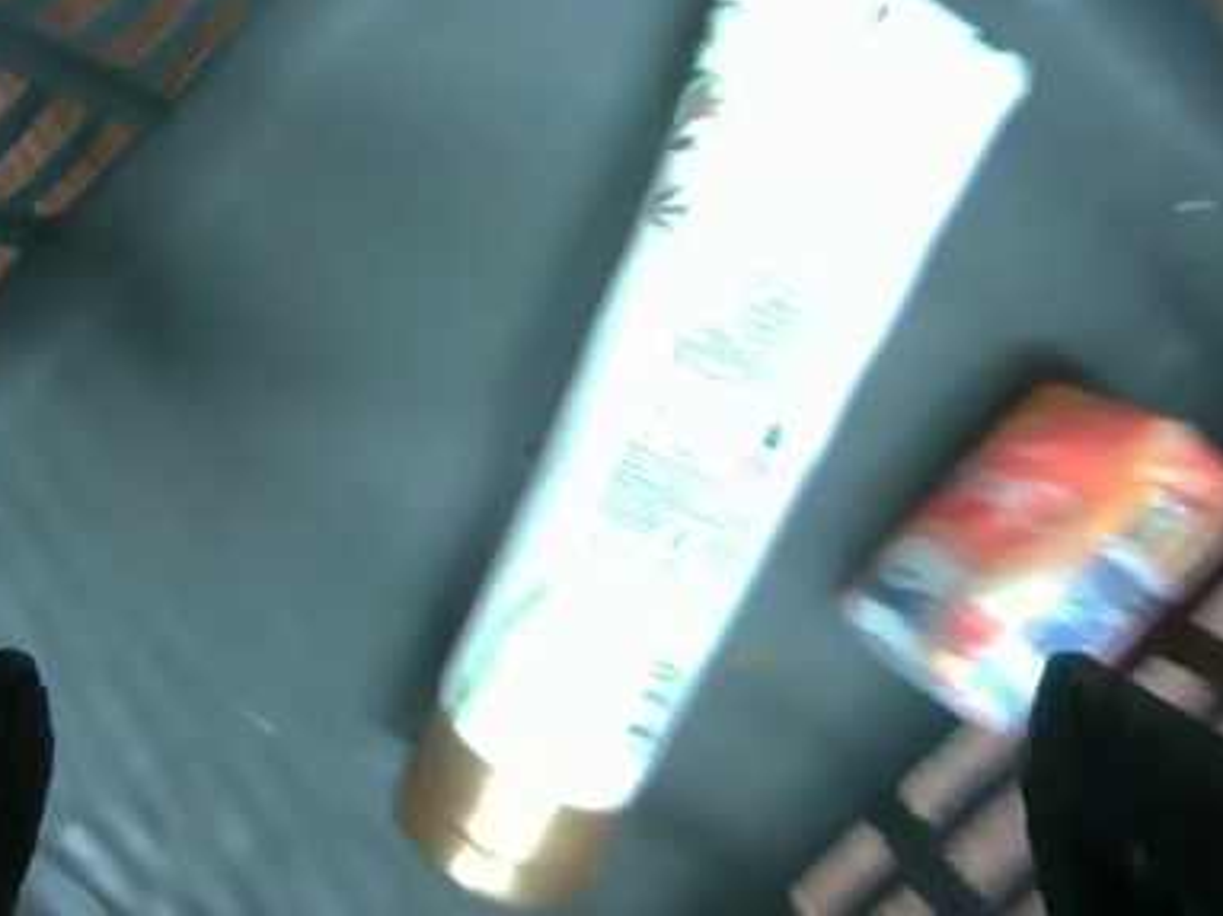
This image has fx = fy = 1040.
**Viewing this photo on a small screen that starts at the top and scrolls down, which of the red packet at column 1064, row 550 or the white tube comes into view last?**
The red packet.

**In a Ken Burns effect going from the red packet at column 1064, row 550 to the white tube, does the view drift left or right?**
Left.

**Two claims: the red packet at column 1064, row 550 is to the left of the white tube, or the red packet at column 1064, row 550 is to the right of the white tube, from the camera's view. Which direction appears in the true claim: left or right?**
Right.

